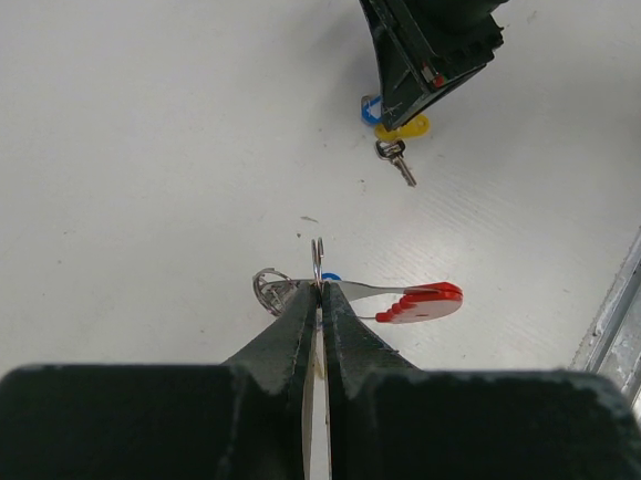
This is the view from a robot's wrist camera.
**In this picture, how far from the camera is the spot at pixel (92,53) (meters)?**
0.436 m

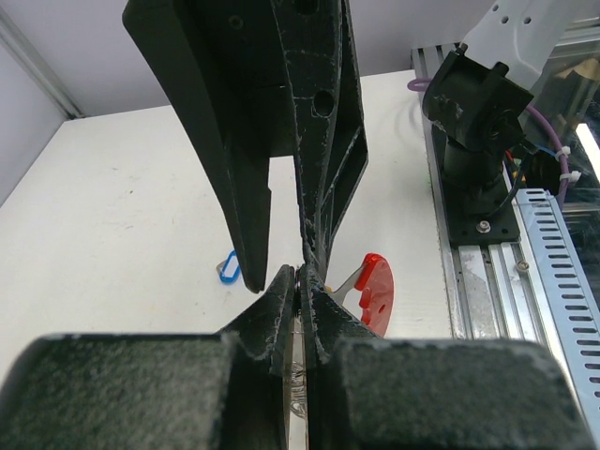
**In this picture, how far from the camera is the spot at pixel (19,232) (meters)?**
0.571 m

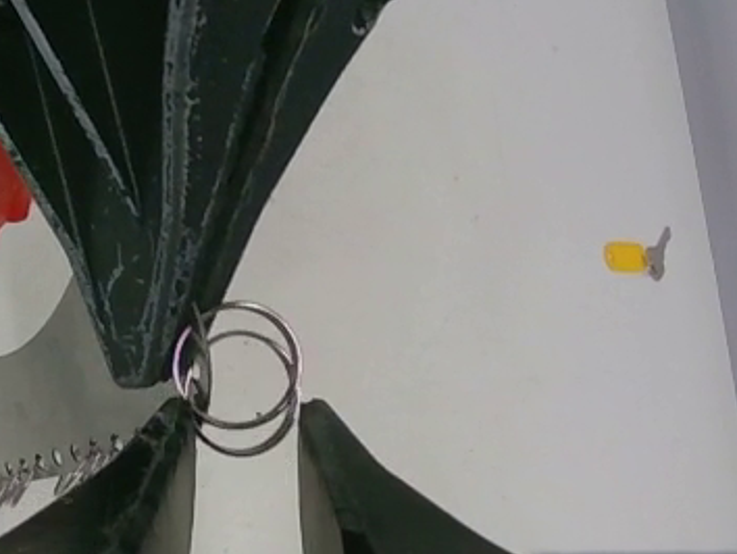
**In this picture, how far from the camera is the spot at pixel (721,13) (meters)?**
0.744 m

